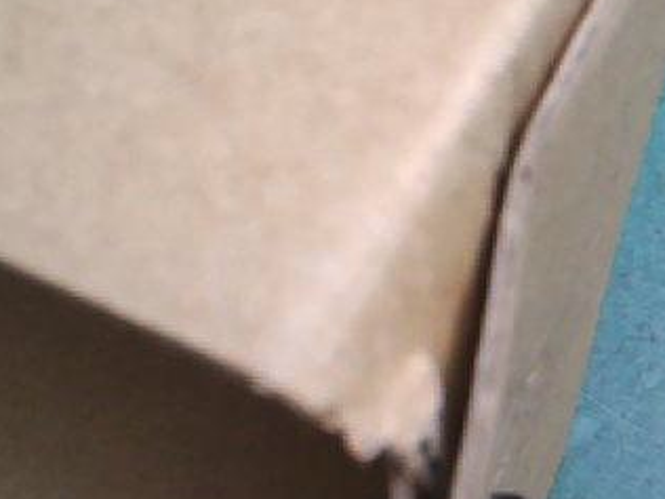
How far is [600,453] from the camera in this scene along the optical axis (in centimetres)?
24.7

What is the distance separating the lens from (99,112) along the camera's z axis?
85 mm

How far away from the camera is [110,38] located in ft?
0.292

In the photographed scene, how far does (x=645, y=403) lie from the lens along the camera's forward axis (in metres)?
0.252

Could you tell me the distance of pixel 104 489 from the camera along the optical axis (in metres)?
0.217

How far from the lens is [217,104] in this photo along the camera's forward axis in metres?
0.085

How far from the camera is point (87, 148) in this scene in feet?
0.274

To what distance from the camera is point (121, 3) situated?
91mm
